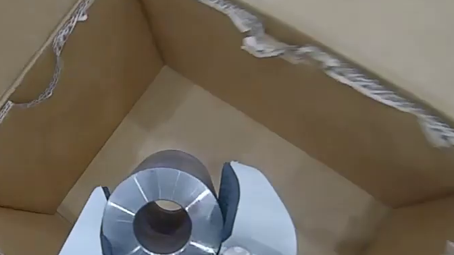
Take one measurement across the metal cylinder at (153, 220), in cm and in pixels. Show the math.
True size: about 3.7 cm
Opposite edges: (104, 235), (217, 202)
Size in the image = sqrt((217 - 104)^2 + (235 - 202)^2) = 118 px
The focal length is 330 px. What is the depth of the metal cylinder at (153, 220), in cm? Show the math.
Depth = focal length * true size / size in the image = 330 * 3.7 / 118 = 10.3 cm
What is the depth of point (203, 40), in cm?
26.6
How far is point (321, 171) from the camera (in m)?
0.34
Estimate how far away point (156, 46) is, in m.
0.35
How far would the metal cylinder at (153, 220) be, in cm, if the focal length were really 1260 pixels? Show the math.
Depth = focal length * true size / size in the image = 1260 * 3.7 / 118 = 39.5 cm
